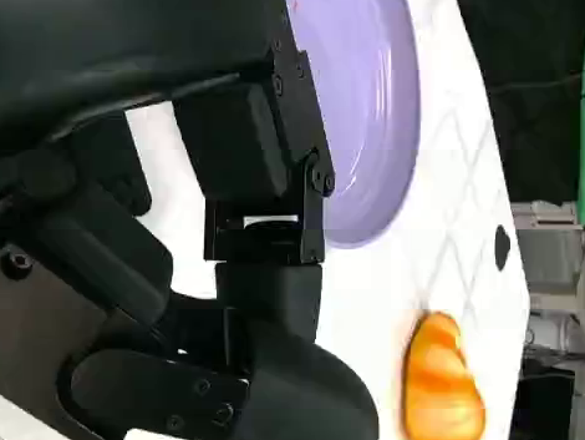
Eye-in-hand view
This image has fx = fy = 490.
**Question:** Tell me the distance between the camera and the spot at (381,133).
Options: 0.830 m | 0.525 m | 0.210 m | 0.332 m
**Answer:** 0.332 m

**Question:** Tell me the distance between the camera and the spot at (342,186).
Options: 0.301 m | 0.158 m
**Answer:** 0.301 m

**Question:** Tell me the distance between the camera and the spot at (452,421).
Options: 0.198 m | 0.371 m
**Answer:** 0.371 m

